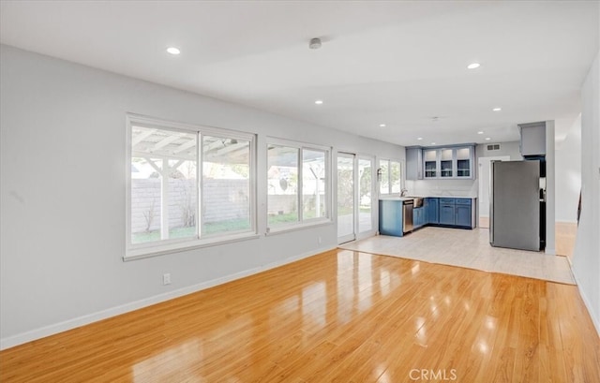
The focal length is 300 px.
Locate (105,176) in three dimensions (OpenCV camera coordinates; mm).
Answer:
(-1947, -150, 3045)

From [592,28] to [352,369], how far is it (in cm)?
305

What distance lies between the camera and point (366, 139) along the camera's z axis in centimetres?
731

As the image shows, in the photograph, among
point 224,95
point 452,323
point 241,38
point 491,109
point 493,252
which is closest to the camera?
point 241,38

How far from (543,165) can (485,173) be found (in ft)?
9.30

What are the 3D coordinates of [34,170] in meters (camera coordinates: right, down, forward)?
(-2.29, -0.18, 2.62)

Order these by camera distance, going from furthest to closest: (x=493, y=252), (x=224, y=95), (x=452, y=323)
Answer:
1. (x=493, y=252)
2. (x=224, y=95)
3. (x=452, y=323)

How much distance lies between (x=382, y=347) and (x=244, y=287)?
2016mm

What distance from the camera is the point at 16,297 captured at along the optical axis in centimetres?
253

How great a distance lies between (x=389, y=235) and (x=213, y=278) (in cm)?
488

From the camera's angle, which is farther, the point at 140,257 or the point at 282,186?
the point at 282,186

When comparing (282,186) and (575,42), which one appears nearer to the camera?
(575,42)

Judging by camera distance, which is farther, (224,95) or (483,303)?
(224,95)

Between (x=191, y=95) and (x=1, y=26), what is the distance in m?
1.77

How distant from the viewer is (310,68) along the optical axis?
9.96ft

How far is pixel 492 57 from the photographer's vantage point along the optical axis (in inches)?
108

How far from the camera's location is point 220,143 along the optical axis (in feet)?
13.8

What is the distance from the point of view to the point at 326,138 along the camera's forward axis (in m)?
5.98

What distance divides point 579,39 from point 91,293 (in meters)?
4.81

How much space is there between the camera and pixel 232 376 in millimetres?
2090

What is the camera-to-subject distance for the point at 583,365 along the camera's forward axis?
7.22 feet

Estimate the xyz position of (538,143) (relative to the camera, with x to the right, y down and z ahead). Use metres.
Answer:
(4.42, -0.89, 5.63)

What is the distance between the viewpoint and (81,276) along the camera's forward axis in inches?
113
